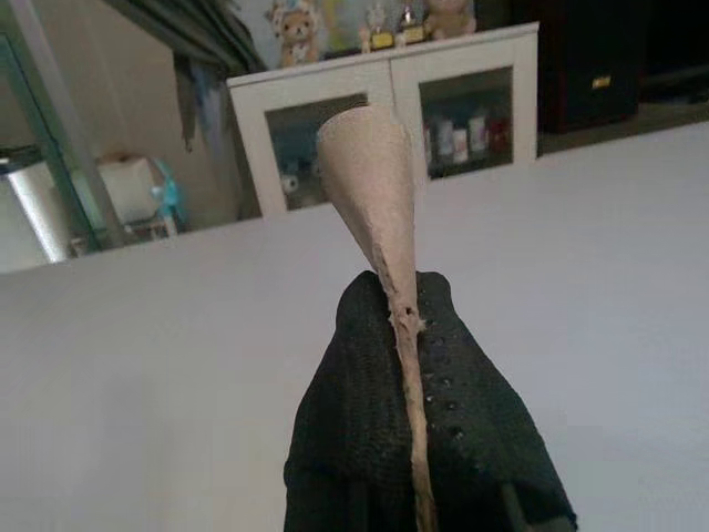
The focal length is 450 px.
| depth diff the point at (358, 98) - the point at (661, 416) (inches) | 27 |
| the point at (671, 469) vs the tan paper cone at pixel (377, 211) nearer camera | tan paper cone at pixel (377, 211) |
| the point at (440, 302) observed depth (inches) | 3 |
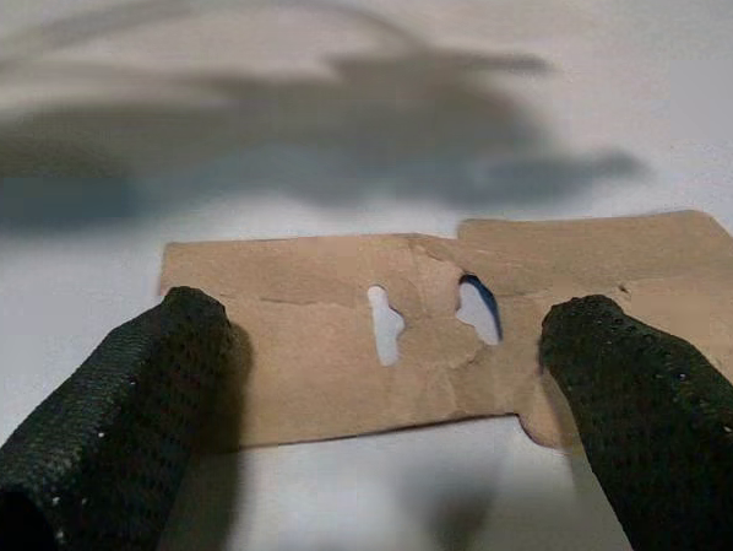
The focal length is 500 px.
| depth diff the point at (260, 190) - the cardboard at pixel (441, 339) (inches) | 1 |
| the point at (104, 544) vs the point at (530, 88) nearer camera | point at (104, 544) |
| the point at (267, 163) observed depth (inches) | 6 |
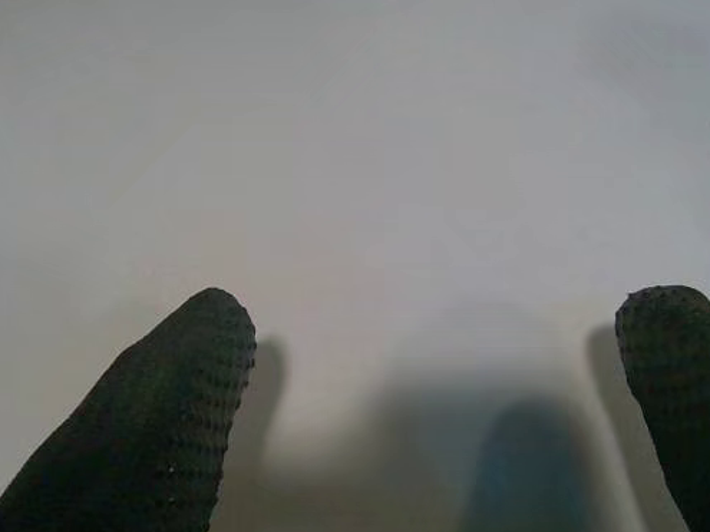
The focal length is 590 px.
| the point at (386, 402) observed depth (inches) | 5 |
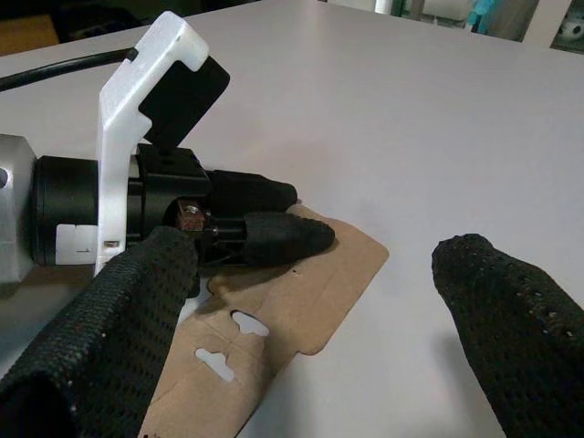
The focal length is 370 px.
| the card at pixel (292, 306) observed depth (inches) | 7 |
